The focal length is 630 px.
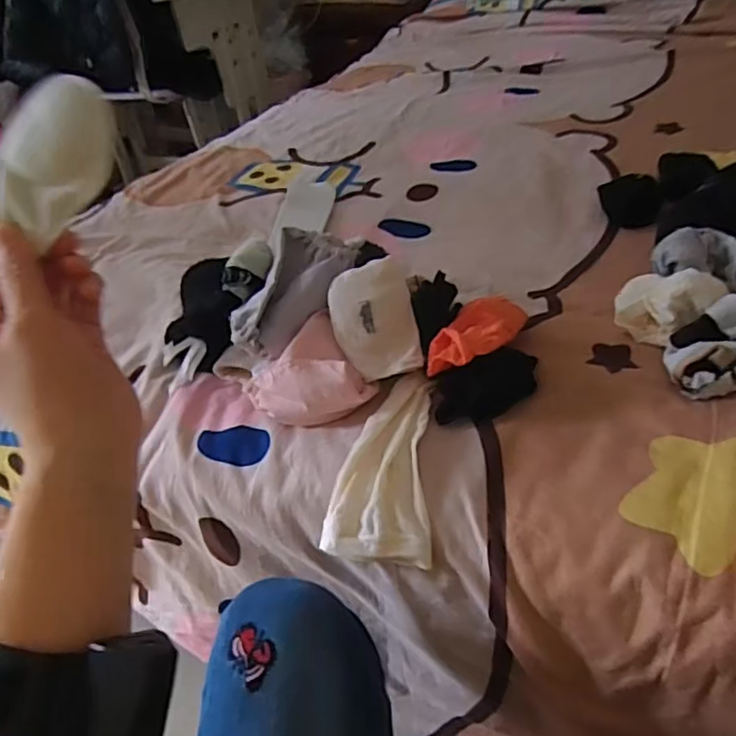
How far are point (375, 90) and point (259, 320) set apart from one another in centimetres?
86.5

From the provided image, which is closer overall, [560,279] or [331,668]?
[331,668]

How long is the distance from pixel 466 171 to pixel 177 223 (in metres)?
0.41

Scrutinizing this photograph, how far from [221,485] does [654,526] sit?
1.075 feet

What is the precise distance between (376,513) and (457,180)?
1.848ft

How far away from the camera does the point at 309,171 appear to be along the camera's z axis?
92.6cm

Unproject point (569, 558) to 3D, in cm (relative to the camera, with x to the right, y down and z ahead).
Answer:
(13.6, 12.9, 42.3)

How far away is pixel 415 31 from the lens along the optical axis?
5.074ft

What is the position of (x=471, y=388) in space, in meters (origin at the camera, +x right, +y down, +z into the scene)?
(0.082, 0.017, 0.500)

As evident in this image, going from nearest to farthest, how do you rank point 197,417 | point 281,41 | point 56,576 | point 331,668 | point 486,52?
point 56,576
point 331,668
point 197,417
point 486,52
point 281,41

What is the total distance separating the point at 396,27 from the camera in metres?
1.60

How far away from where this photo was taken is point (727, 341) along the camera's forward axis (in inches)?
19.59

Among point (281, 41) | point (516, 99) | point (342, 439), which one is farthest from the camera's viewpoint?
point (281, 41)

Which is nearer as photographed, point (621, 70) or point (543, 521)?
point (543, 521)

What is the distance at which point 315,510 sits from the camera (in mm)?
485

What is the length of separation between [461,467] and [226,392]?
24.0 centimetres

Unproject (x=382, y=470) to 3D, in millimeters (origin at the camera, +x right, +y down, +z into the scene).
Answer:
(11, 77, 472)

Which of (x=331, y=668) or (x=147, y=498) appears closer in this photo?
(x=331, y=668)

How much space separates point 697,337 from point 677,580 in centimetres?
20.3

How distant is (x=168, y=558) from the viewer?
0.60m

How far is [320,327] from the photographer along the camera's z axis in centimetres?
54.0

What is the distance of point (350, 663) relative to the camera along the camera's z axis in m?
0.42

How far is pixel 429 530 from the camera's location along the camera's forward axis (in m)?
0.45
